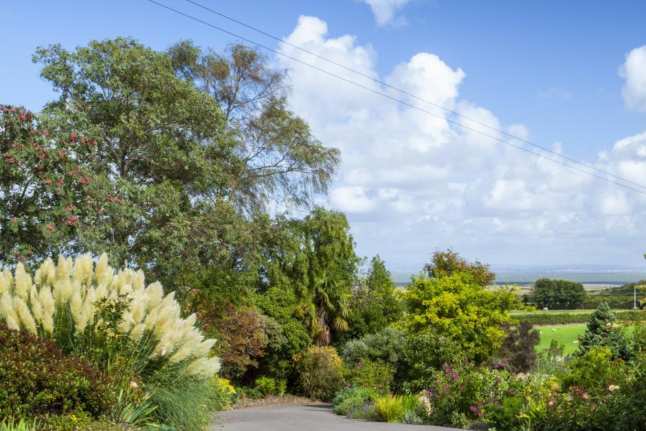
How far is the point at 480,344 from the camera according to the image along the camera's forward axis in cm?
2336

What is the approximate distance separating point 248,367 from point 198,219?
31.2 ft

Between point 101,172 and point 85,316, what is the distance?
1424 centimetres

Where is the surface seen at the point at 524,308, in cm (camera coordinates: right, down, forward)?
(846, 391, 2819)

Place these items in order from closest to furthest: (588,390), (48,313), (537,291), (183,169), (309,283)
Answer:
(48,313)
(588,390)
(183,169)
(309,283)
(537,291)

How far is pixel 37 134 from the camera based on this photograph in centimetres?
1656

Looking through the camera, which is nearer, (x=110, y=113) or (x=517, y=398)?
(x=517, y=398)

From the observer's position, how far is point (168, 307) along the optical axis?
930cm

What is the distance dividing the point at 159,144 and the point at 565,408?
15.9 meters

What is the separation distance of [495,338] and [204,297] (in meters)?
10.6

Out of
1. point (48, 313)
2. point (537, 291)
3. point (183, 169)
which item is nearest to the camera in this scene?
point (48, 313)

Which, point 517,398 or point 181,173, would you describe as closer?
point 517,398

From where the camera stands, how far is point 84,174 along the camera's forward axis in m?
16.6

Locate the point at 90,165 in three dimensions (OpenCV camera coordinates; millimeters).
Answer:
(-7002, -1480, 21903)

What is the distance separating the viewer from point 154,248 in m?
21.8

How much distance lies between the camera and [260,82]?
106 ft

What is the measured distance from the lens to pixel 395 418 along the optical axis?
639 inches

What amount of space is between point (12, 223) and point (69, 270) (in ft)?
22.3

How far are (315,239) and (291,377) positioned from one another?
641 cm

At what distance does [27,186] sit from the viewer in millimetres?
16472

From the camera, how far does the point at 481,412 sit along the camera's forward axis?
1371 cm

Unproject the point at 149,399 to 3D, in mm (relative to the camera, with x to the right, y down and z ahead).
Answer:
(-2189, 2332, 8862)

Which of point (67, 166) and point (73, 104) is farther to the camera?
point (73, 104)
